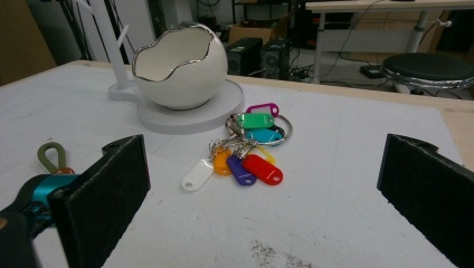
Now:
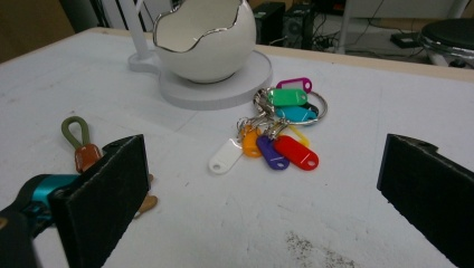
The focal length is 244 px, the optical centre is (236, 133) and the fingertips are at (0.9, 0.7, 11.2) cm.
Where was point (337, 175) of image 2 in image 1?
[299, 188]
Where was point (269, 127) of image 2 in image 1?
[239, 148]
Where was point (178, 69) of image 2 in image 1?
[155, 97]
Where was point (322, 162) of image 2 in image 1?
[286, 177]
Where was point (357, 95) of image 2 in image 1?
[319, 118]
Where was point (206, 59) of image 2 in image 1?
[181, 88]
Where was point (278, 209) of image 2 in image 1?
[245, 221]
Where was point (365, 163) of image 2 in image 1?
[324, 177]
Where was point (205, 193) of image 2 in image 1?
[177, 210]
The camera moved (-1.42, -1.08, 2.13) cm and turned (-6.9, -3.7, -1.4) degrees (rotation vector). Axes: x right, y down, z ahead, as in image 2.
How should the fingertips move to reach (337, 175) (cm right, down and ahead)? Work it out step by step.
Same point in image 1: (299, 188)
Lens distortion: small
Without the rotation = (299, 188) rotated by (6.9, 3.7, 1.4) degrees = (314, 160)
Disparity in x = 314 − 337 = -23 px
Pixels from centre = 314 − 236 = 78 px
Depth = (focal length × move right − pixels from centre × move ahead) / disparity = (244 × (-1.42) − 78 × 2.13) / (-23) = (-346.48 − 166.14) / (-23) = -512.62 / (-23) = 22.3 cm
Right of the camera = (x − centre x) × depth / focal length = (337 − 236) × 22.3 / 244 = 9.2 cm
Down from the camera = (y − centre y) × depth / focal length = (175 − 133) × 22.3 / 244 = 3.8 cm
From the fingertips = (right, down, depth) − fingertips = (9.2, 3.8, 22.3) − (0.9, 0.7, 11.2) = (8.3, 3.1, 11.1) cm
Between the fingers? no
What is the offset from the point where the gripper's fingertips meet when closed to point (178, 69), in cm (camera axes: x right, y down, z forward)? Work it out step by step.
Same point in image 1: (155, 97)
Lens distortion: small
Without the rotation = (155, 97) rotated by (6.9, 3.7, 1.4) degrees = (172, 65)
Disparity in x = 172 − 178 = -6 px, too small to triangulate
Depth ≈ 29.8 cm
Right of the camera = (x − centre x) × depth / focal length = (178 − 236) × 29.8 / 244 = -7.1 cm
Down from the camera = (y − centre y) × depth / focal length = (69 − 133) × 29.8 / 244 = -7.8 cm
From the fingertips = (right, down, depth) − fingertips = (-7.1, -7.8, 29.8) − (0.9, 0.7, 11.2) = (-8.0, -8.5, 18.6) cm
Between the fingers? no
